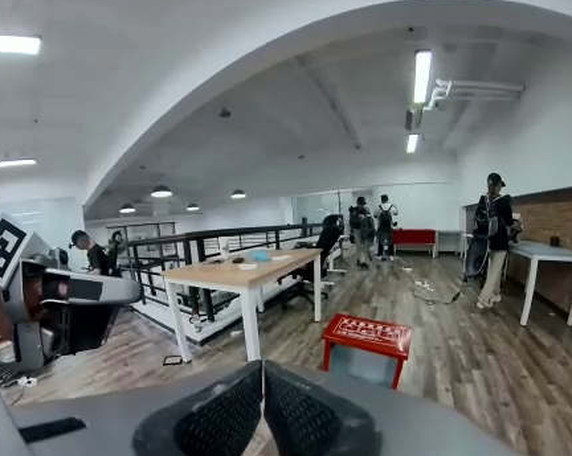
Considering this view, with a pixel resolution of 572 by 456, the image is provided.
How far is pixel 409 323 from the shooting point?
1721 millimetres

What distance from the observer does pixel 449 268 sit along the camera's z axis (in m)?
3.59

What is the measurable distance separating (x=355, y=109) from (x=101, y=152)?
5.01 metres

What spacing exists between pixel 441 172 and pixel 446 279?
147.67 inches

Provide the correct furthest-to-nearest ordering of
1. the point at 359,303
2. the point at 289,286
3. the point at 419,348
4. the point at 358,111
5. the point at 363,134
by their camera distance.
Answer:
the point at 363,134 → the point at 358,111 → the point at 289,286 → the point at 359,303 → the point at 419,348

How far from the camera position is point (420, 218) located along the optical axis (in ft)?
17.91

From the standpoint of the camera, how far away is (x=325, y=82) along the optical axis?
124.43 inches

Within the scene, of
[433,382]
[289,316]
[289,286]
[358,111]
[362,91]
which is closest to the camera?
[433,382]

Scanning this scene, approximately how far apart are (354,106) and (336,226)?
3309mm

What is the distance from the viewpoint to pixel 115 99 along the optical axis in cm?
211.4

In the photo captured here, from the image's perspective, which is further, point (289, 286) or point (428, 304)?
point (289, 286)

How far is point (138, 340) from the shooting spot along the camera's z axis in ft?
4.88

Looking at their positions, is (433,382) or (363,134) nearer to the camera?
(433,382)

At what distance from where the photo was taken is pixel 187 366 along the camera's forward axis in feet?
3.87

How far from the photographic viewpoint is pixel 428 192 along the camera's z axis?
17.592ft

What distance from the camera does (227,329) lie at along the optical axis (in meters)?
1.78

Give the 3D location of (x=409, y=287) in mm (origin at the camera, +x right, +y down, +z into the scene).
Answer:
(1922, 846, 2769)

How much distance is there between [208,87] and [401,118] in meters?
4.58

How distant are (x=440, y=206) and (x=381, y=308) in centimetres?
477.8

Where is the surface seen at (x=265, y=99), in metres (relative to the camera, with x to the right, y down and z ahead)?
(-0.336, -2.424, 3.543)

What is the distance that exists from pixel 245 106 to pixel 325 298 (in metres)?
3.71

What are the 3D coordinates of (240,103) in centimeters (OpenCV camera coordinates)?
(-80.4, -238.1, 353.8)

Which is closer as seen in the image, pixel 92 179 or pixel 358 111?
pixel 92 179
